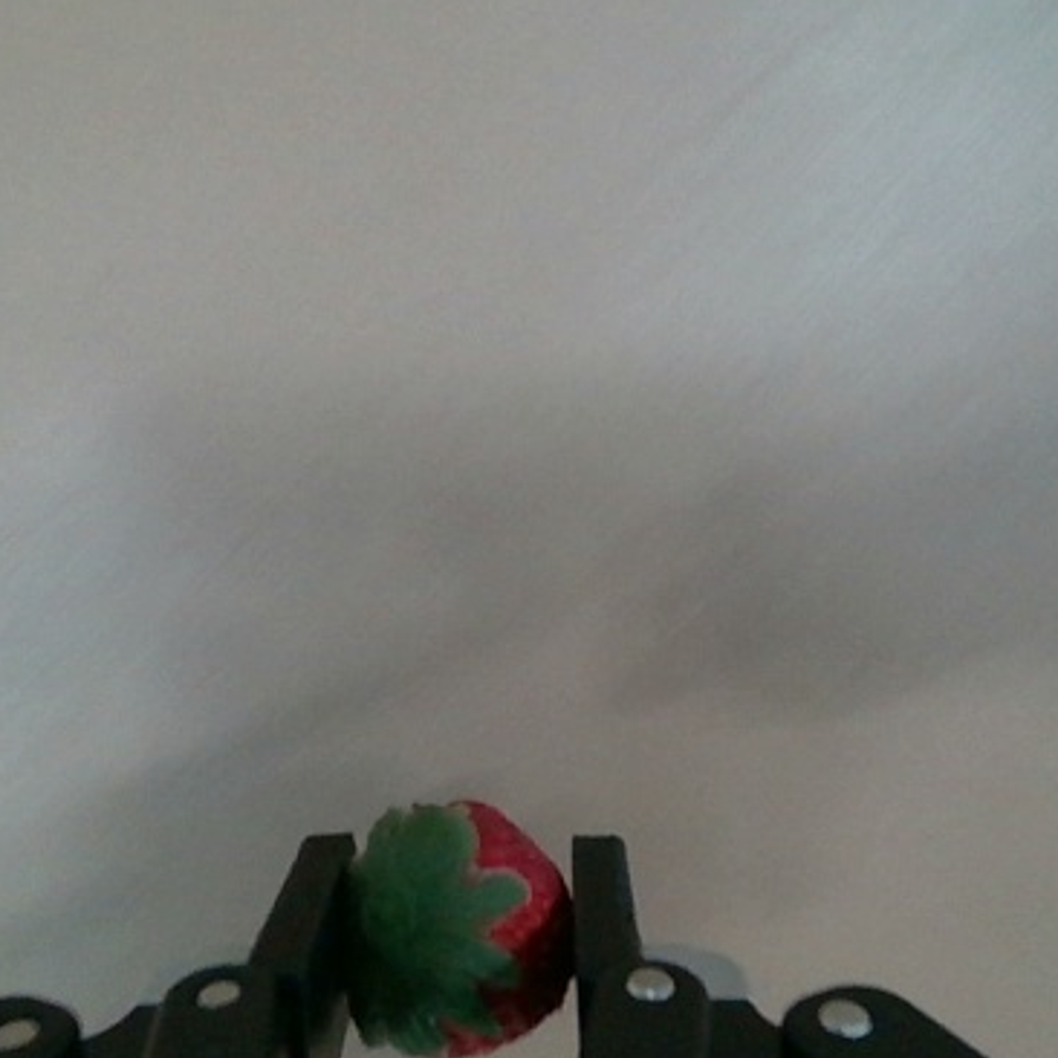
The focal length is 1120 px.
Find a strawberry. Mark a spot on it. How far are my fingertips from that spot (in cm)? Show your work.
Where the fingertips would meet: at (462, 891), depth ≈ 16.4 cm
Strawberry: at (461, 958), depth ≈ 13.7 cm
Forward = object depth - fingertip depth = 13.7 - 16.4 = -2.7 cm
Right of the fingertips ≈ 0.2 cm
Down from the fingertips ≈ -0.2 cm
Straight-line distance = √(forward² + right² + down²) = √((-2.7)² + 0.2² + (-0.2)²) = 2.7 cm
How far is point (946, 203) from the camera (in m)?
0.206
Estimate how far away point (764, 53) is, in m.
0.206
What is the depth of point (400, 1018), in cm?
13.8
